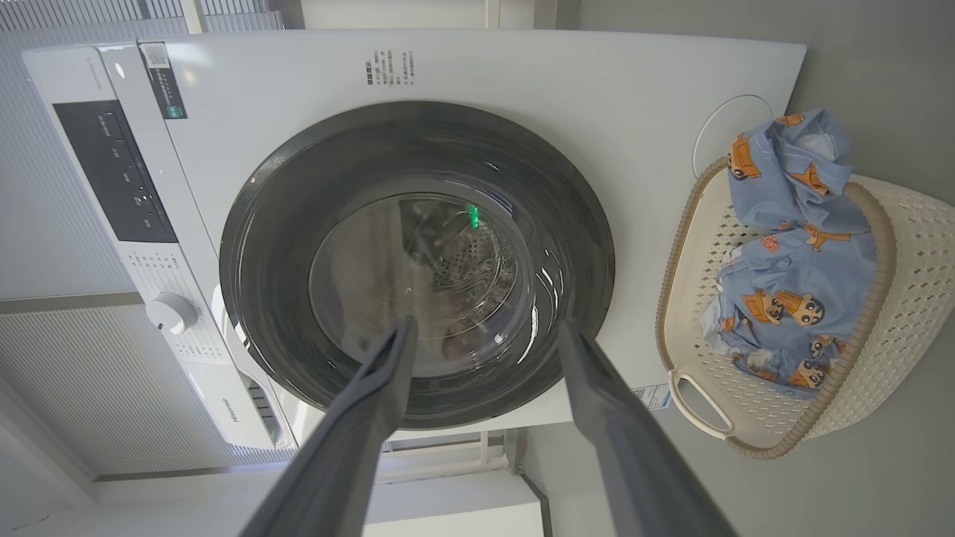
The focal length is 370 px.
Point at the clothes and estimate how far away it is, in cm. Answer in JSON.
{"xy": [798, 283], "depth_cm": 35.8}
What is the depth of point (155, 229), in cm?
39.0
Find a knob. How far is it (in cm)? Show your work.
Location: (172, 311)
Edge pixels: (159, 295), (184, 330)
Size in pixels = √((184 − 159)² + (330 − 295)²) = 43 px
True size ≈ 5.1 cm
Distance = focal length × true size ÷ size in pixels = 370 × 5.1 ÷ 43 = 43.9 cm
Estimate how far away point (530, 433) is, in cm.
175.9
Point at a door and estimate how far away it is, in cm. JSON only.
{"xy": [418, 262], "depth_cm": 49.5}
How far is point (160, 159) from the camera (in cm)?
35.6
